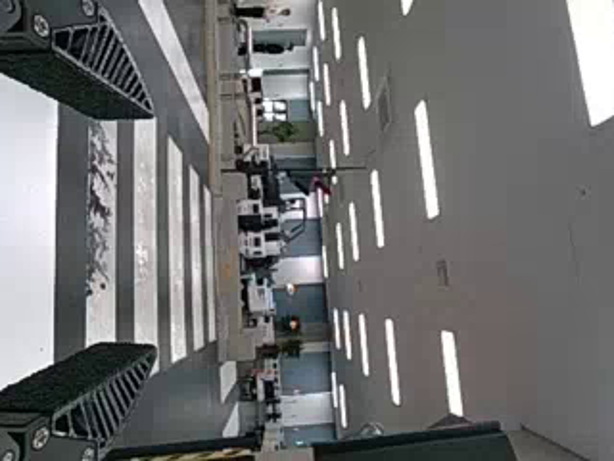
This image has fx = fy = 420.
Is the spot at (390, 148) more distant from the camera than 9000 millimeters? no
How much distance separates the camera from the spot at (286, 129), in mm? 13111 millimeters
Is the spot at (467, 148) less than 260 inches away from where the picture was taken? yes
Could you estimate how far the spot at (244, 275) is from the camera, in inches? 369.1 inches
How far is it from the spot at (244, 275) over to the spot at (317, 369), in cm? 541.2 centimeters
